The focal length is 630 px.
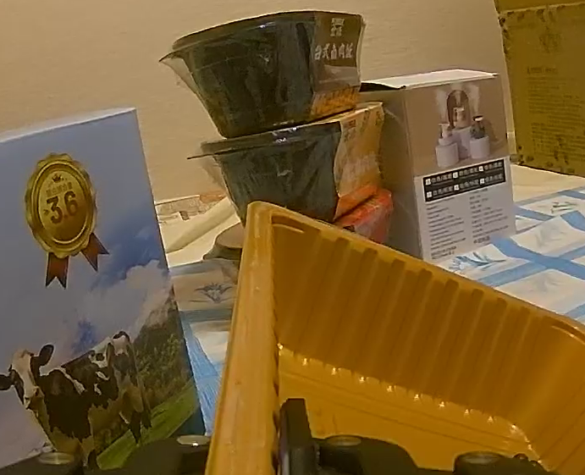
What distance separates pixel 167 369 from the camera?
0.337 meters

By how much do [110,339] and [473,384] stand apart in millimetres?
191

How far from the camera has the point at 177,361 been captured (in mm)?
347

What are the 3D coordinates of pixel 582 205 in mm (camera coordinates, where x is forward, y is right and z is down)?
(734, 363, -42)

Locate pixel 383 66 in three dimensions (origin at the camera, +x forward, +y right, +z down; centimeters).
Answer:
(121.5, 18.2, -33.9)

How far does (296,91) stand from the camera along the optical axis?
0.475m

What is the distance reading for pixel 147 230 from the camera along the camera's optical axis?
329 millimetres

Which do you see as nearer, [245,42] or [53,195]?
[53,195]

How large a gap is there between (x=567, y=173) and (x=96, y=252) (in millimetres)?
840

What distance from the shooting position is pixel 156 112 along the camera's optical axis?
1084 millimetres

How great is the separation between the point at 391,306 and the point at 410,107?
311 mm

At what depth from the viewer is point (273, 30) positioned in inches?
17.62

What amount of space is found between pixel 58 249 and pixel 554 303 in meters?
0.373

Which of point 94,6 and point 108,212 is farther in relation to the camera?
point 94,6

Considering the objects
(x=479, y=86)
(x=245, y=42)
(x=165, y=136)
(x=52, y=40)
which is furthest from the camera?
(x=165, y=136)

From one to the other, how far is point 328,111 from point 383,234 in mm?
138

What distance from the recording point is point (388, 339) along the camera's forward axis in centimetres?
31.8

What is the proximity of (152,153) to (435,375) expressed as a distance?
86.4 centimetres

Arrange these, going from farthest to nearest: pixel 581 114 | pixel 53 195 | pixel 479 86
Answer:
1. pixel 581 114
2. pixel 479 86
3. pixel 53 195

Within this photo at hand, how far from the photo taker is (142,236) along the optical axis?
32.4 centimetres

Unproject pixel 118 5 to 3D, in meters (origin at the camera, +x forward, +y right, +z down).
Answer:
(1.025, -0.300, -0.408)

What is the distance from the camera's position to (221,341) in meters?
0.508

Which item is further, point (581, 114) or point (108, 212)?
point (581, 114)
